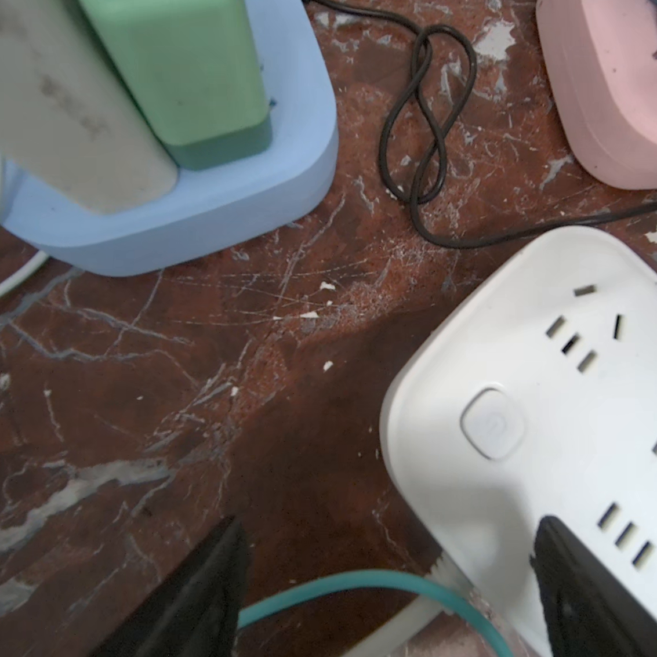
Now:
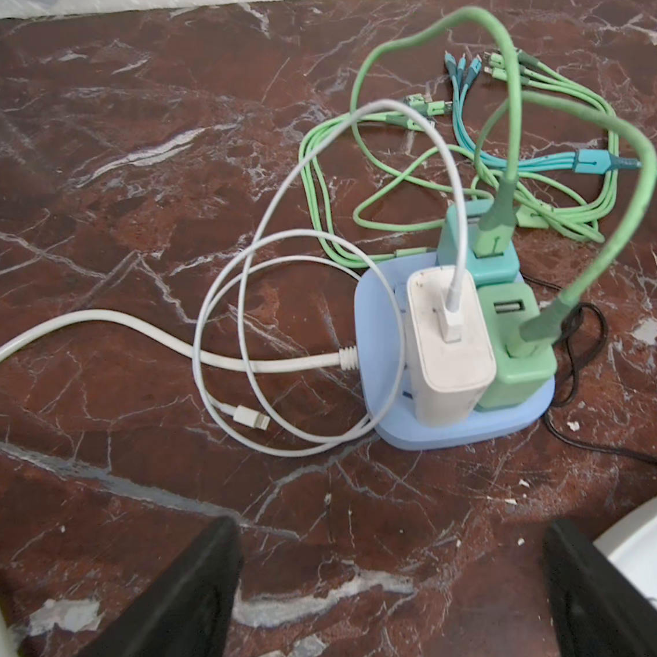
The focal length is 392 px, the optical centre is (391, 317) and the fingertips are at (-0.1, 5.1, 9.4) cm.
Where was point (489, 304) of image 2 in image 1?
out of view
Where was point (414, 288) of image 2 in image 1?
out of view
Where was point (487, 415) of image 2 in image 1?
[212, 175]
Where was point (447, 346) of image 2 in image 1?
out of view
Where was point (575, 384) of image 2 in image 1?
[395, 132]
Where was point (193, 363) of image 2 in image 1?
out of view
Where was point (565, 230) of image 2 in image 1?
out of view
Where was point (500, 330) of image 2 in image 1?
out of view
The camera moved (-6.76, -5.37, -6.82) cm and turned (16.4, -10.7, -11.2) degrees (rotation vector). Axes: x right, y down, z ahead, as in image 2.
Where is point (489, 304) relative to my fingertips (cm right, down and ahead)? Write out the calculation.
In image 1: out of view, so can't triangulate
Depth by eye ≈ 16.0 cm
Right of the camera = (x - centre x) · depth / focal length = (489 - 391) · 16.0 / 392 = 4.0 cm
Down from the camera = (y - centre y) · depth / focal length = (304 - 317) · 16.0 / 392 = -0.5 cm
From the fingertips = (right, down, depth) - fingertips = (4.0, -0.5, 16.0) - (-0.1, 5.1, 9.4) = (4.1, -5.6, 6.6) cm
Would the fingertips close on that exact spot? no
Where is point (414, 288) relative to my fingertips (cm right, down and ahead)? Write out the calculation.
In image 1: out of view, so can't triangulate
Depth by eye ≈ 14.8 cm
Right of the camera = (x - centre x) · depth / focal length = (414 - 391) · 14.8 / 392 = 0.9 cm
Down from the camera = (y - centre y) · depth / focal length = (288 - 317) · 14.8 / 392 = -1.1 cm
From the fingertips = (right, down, depth) - fingertips = (0.9, -1.1, 14.8) - (-0.1, 5.1, 9.4) = (1.0, -6.2, 5.4) cm
Would the fingertips close on that exact spot? no
